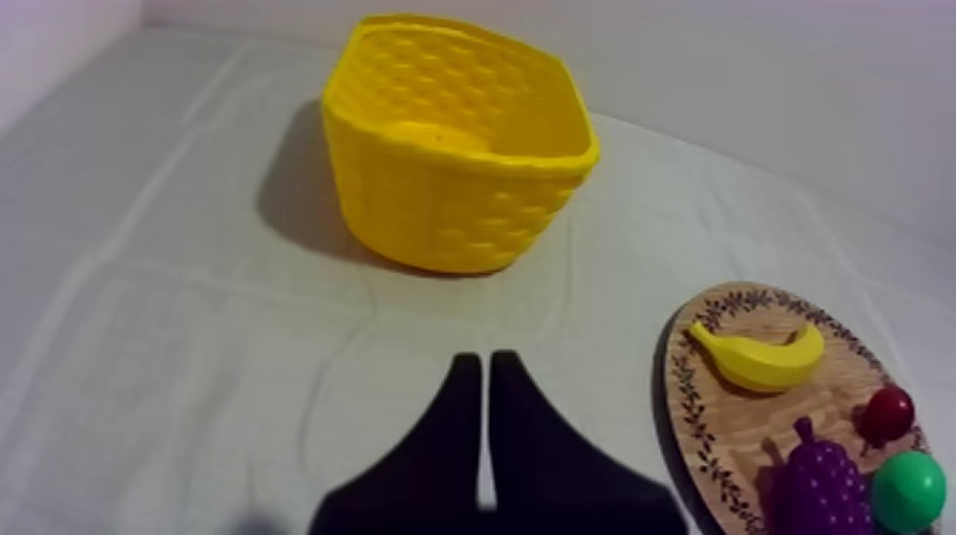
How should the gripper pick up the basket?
Pinch one of its upper rim walls with a finger on each side, then lift it straight up.

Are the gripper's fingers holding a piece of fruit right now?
No, the gripper's fingers have nothing between them.

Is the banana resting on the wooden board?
Yes, it is.

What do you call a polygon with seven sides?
A heptagon

Can I get the width of the yellow basket at column 441, row 199 in centimeters?
17.5

